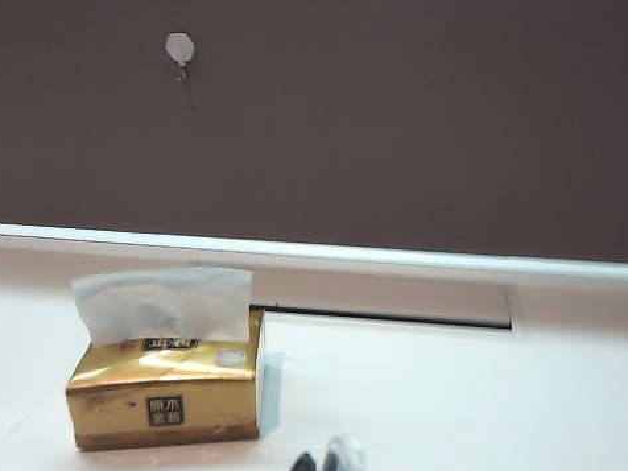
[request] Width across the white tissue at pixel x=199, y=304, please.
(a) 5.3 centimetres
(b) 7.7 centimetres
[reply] (a) 5.3 centimetres
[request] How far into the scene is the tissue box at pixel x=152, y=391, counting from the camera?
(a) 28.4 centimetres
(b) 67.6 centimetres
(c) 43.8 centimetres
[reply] (c) 43.8 centimetres
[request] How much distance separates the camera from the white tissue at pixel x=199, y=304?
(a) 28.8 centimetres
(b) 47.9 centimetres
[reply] (b) 47.9 centimetres
